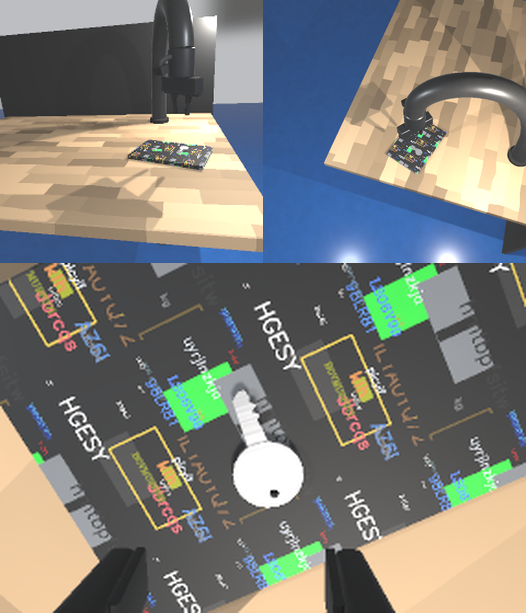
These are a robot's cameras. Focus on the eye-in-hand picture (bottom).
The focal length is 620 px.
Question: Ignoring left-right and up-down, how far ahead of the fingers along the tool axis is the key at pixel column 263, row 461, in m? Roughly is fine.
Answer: Approximately 0.11 m

